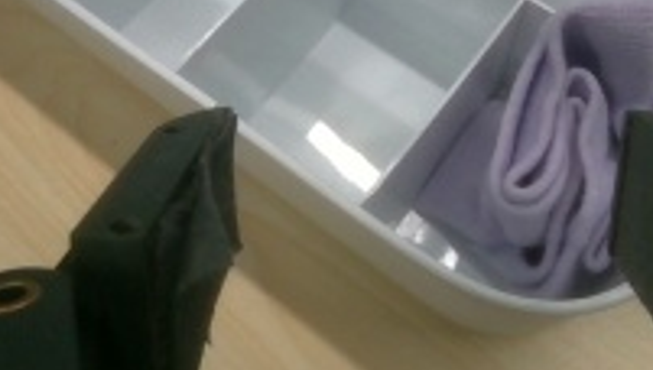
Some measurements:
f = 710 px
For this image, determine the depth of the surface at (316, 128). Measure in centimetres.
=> Close to 23.3 centimetres.
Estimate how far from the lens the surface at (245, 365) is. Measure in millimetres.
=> Approximately 216 millimetres.
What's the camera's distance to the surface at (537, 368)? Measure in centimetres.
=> I'd estimate 20.7 centimetres.
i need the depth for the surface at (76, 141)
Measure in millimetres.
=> Roughly 244 millimetres from the viewpoint.
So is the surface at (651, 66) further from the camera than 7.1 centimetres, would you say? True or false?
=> true
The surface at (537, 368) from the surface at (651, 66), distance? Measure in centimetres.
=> Estimated: 9.7 centimetres.
